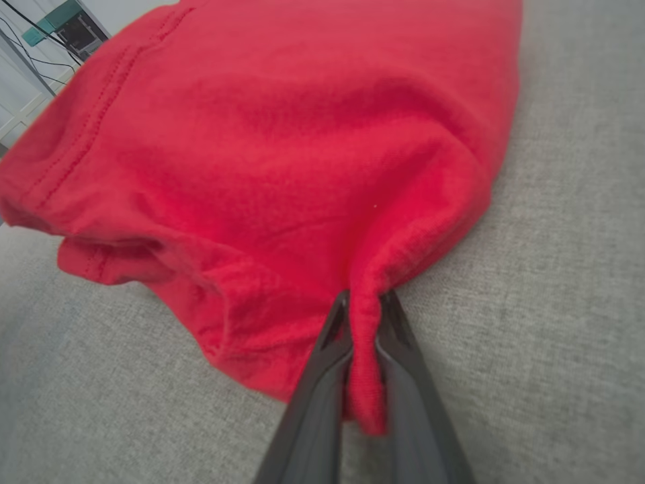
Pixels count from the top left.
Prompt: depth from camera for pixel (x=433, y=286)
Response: The estimated depth of pixel (x=433, y=286) from the camera is 10.7cm.

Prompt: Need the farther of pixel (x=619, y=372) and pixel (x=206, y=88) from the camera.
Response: Between pixel (x=619, y=372) and pixel (x=206, y=88), the object deeper in the scene is pixel (x=206, y=88).

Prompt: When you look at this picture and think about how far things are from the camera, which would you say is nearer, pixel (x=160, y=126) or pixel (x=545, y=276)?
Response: Of pixel (x=160, y=126) and pixel (x=545, y=276), the shallower in depth is pixel (x=545, y=276).

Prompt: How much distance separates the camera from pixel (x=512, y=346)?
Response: Pixel (x=512, y=346) sits 8.4cm from the camera.

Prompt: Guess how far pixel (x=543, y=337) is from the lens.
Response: Relative to the camera, pixel (x=543, y=337) sits at a depth of 8.2cm.

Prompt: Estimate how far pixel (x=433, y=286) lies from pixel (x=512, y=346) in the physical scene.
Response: The distance of pixel (x=512, y=346) from pixel (x=433, y=286) is about 3.0cm.

